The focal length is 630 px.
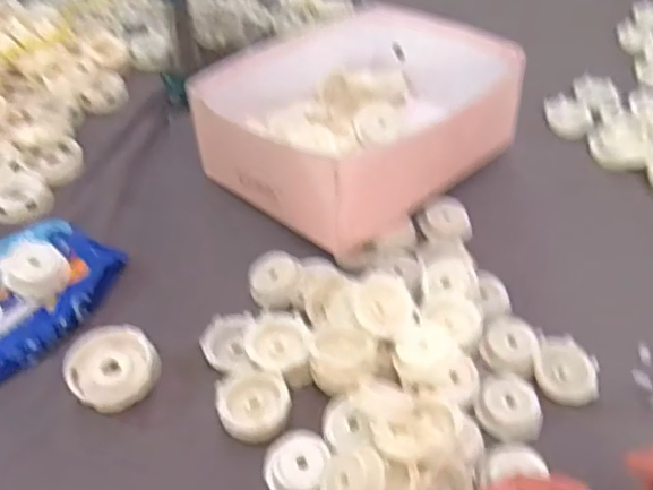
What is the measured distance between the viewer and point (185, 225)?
661mm

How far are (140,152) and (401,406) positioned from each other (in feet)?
1.471

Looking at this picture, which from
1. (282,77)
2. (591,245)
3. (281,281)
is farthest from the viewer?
(282,77)

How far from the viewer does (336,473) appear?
45.1 centimetres

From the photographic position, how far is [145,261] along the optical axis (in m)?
0.630

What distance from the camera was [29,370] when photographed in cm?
53.2

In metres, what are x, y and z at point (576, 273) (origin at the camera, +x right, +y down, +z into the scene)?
(0.256, 0.029, 0.640)

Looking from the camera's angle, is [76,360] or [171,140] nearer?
[76,360]

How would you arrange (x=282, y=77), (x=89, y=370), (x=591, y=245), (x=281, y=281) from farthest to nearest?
1. (x=282, y=77)
2. (x=591, y=245)
3. (x=281, y=281)
4. (x=89, y=370)

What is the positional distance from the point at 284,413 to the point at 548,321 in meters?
0.299

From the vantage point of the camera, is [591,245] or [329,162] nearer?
[329,162]

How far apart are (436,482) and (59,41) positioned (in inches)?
28.52

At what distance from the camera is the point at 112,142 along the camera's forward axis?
0.750 m

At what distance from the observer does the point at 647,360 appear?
55.9cm

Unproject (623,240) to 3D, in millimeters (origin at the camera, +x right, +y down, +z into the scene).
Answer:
(306, -5, 644)

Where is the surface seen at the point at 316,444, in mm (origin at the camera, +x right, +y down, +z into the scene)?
(-8, 151, 478)

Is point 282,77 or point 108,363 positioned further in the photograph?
point 282,77

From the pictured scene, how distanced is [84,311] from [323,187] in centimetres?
23.9

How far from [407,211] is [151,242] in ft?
0.866

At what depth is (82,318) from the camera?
562mm

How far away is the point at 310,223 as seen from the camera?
60.5 centimetres

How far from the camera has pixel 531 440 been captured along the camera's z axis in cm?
49.8

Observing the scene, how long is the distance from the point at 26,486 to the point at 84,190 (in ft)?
1.041
